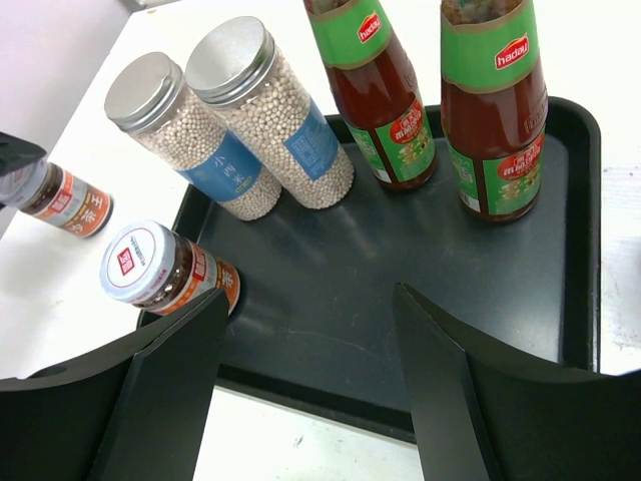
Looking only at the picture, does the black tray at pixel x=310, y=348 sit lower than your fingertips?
yes

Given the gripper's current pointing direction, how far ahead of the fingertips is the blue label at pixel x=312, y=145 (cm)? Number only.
15.1

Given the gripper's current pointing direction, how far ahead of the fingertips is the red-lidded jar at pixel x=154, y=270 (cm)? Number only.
7.5

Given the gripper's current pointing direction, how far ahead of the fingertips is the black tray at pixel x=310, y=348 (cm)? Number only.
4.9

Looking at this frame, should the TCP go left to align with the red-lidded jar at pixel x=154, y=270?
yes

